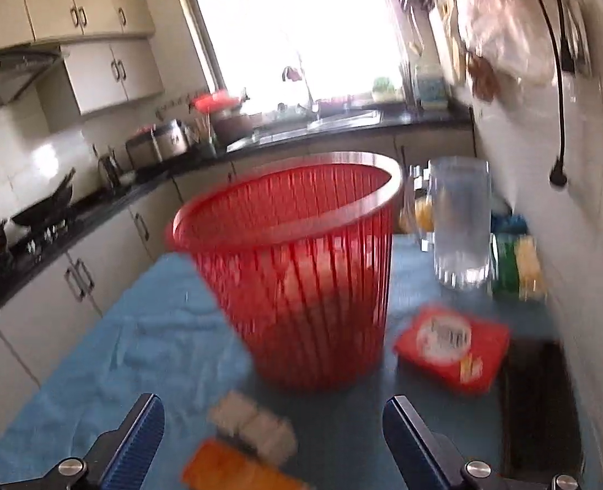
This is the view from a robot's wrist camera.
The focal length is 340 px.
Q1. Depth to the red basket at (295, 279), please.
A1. Roughly 22.6 cm.

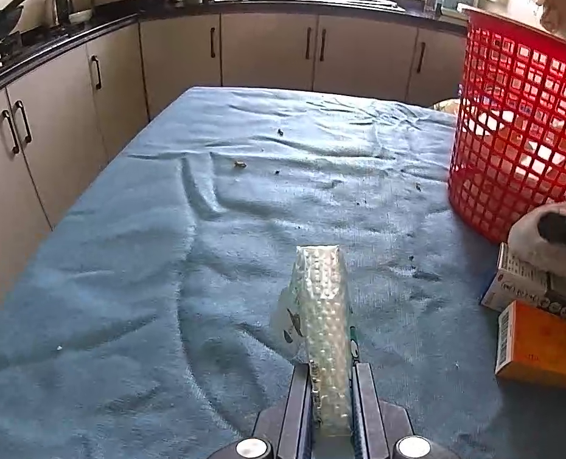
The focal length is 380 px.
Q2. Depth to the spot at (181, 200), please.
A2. Roughly 31.7 cm.

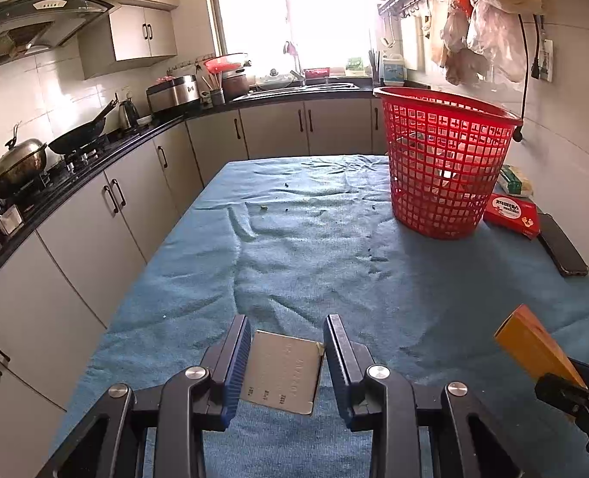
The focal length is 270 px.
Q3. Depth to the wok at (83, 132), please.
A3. Roughly 81.0 cm.

